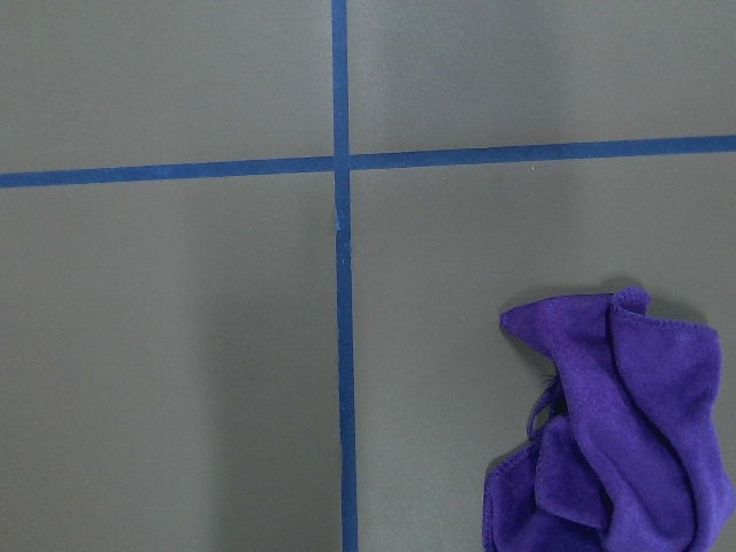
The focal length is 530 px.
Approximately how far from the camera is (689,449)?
0.919 ft

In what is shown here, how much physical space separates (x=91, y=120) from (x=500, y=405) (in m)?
0.33

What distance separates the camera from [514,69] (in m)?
0.34

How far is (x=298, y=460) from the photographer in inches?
13.56

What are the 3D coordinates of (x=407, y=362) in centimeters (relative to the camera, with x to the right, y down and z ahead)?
(2.4, 5.7, 34.0)

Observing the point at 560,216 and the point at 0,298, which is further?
the point at 0,298

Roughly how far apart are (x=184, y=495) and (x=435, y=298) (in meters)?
0.21

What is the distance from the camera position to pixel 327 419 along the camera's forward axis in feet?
1.13

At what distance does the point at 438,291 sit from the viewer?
0.34 m

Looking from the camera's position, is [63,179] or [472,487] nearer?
[472,487]

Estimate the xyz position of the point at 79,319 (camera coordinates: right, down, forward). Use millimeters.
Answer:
(-197, 30, 361)

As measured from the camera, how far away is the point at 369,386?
0.34 meters

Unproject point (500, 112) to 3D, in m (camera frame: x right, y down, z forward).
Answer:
(0.084, -0.103, 0.339)

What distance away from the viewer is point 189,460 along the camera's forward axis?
351 millimetres

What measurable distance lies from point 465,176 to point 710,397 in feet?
0.62

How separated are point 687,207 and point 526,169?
100 millimetres

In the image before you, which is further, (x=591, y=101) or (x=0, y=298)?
(x=0, y=298)

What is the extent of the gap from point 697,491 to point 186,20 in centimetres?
42.0

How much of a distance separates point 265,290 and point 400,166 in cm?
12.0

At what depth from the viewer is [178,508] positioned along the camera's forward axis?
0.35m

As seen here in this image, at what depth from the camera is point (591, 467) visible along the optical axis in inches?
11.38
